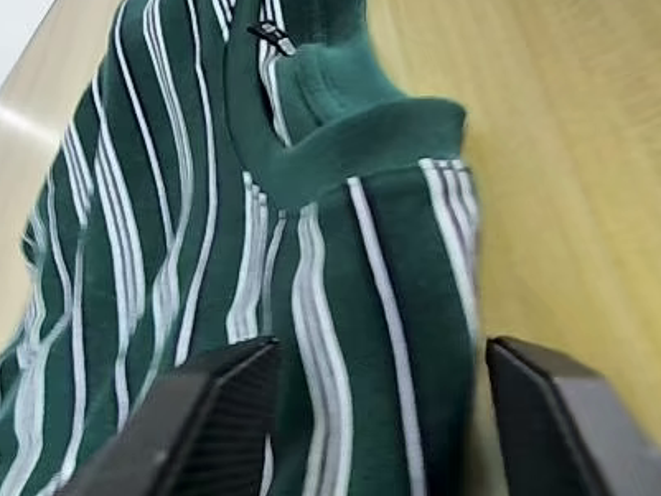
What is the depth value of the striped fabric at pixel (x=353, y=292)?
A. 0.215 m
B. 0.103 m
B.
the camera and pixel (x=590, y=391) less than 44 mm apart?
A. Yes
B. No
B.
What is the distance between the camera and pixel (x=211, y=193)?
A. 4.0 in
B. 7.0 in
B.
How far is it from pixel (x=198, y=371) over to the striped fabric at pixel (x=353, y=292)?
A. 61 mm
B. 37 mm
B.
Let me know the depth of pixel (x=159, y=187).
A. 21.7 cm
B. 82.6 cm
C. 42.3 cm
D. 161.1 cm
A.
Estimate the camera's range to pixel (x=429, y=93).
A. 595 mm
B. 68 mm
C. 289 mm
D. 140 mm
D.
